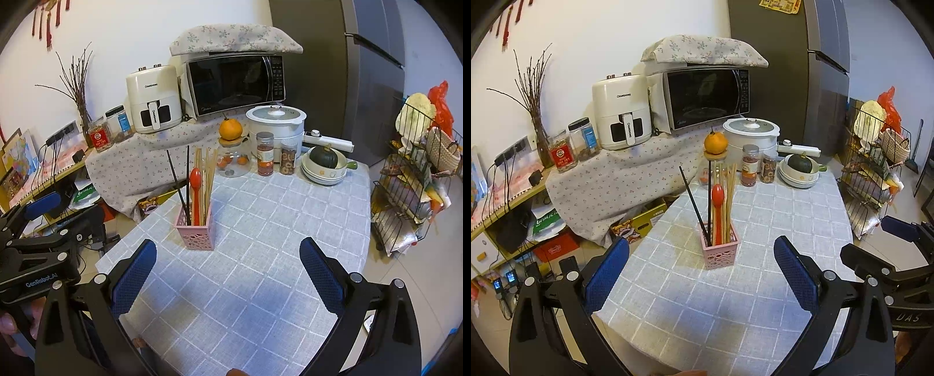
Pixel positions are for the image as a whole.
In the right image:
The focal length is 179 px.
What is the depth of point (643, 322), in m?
0.293
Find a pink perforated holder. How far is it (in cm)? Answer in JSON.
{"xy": [720, 252], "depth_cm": 36.0}
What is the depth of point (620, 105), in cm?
56.3
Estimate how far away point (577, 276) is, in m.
0.063
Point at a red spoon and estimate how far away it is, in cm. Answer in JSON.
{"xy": [717, 197], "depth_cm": 36.7}
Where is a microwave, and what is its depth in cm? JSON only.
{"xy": [702, 98], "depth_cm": 68.5}
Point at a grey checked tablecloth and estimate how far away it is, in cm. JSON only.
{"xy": [760, 231], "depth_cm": 48.6}
